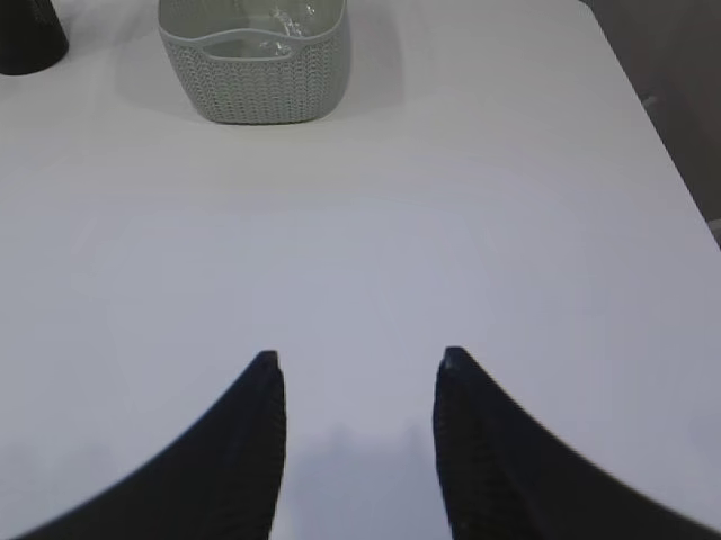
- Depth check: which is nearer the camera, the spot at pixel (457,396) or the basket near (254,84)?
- the spot at pixel (457,396)
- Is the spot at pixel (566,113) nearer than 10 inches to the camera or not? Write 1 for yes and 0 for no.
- 0
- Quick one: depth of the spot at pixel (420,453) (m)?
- 0.325 meters
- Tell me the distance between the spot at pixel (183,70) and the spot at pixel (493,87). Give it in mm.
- 286 millimeters
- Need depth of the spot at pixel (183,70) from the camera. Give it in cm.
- 44.9 centimeters
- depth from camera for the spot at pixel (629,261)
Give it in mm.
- 411 millimeters
